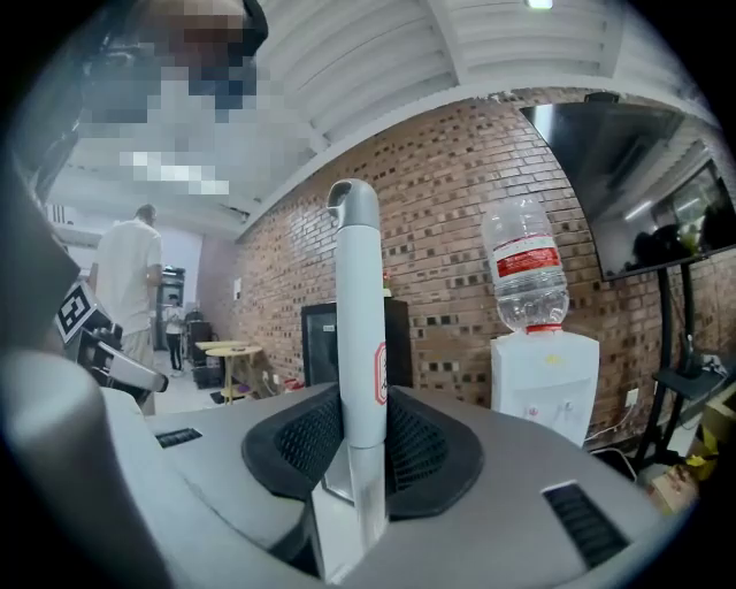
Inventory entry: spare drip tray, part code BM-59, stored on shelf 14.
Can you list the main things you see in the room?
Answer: Water dispenser, wall screen, brick wall, table, people
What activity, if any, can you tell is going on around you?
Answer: Unclear; people standing in a room
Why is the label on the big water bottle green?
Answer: The label on the water bottle isn't green; it is red and white.
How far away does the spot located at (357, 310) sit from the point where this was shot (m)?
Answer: approximately 0.077 m
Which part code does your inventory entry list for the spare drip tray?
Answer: BM-59
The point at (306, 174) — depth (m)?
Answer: approximately 1.698 m
